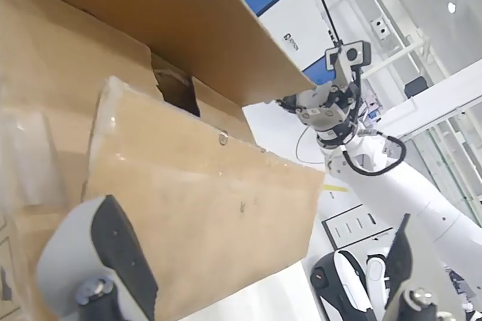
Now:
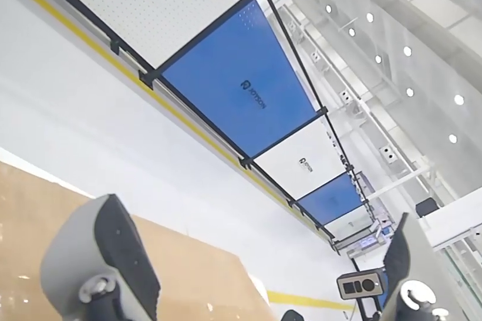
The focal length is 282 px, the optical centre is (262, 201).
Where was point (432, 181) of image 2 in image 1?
[425, 57]
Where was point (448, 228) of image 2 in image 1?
[434, 108]
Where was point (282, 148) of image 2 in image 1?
[264, 21]
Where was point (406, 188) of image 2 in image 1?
[396, 67]
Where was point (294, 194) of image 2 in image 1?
hidden
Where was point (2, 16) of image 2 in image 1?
out of view
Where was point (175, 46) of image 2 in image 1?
out of view
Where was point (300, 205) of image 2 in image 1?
hidden
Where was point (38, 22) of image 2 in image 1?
out of view
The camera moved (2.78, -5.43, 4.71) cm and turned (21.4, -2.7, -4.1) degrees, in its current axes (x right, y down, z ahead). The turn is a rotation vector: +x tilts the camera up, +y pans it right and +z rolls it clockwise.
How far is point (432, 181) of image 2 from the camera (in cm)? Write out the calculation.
In image 1: (425, 57)
Lens distortion: small
With the camera's turn undone = (425, 57) rotated by (-21.4, 2.7, 4.1) degrees = (431, 182)
Shift in x = 431 - 432 = -1 px, too small to triangulate
Depth ≈ 726.0 cm
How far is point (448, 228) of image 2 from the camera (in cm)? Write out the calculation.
In image 1: (434, 108)
Lens distortion: small
With the camera's turn undone = (434, 108) rotated by (-21.4, 2.7, 4.1) degrees = (447, 228)
Shift in x = 447 - 448 = -1 px, too small to triangulate
Depth ≈ 608.5 cm
